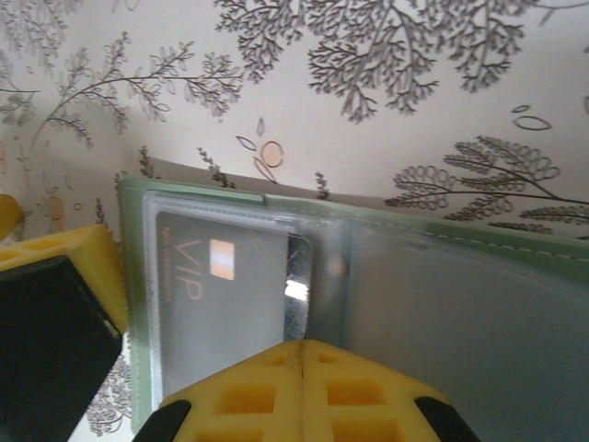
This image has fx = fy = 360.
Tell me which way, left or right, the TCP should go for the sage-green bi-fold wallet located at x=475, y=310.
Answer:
right
